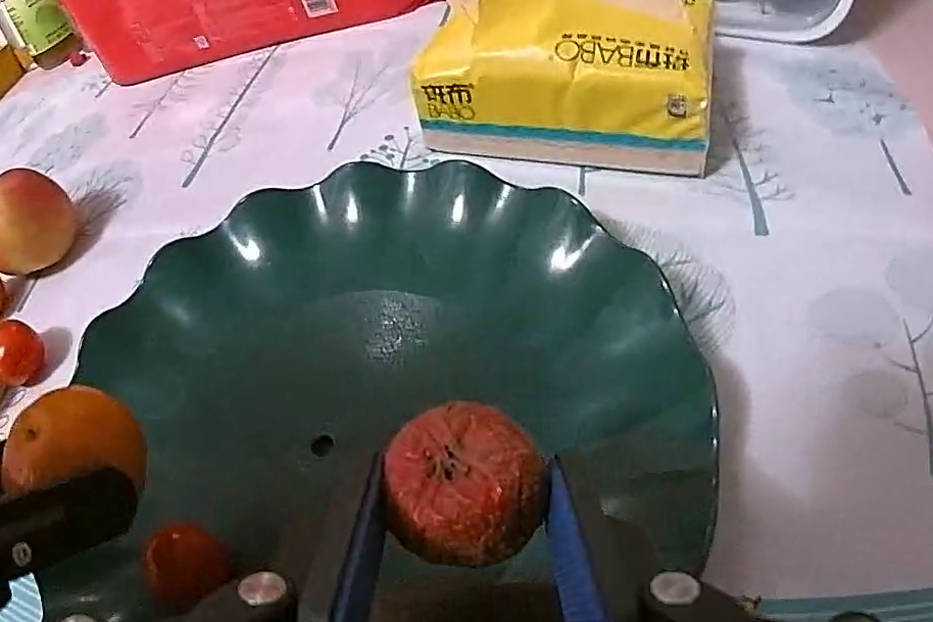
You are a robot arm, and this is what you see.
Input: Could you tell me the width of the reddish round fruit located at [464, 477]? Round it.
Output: 3 cm
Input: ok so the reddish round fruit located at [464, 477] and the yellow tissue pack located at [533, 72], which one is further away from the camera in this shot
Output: the yellow tissue pack
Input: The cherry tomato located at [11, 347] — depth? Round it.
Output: 24 cm
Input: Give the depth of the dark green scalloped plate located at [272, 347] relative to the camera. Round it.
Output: 24 cm
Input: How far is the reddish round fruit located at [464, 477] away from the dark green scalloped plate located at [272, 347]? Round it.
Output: 15 cm
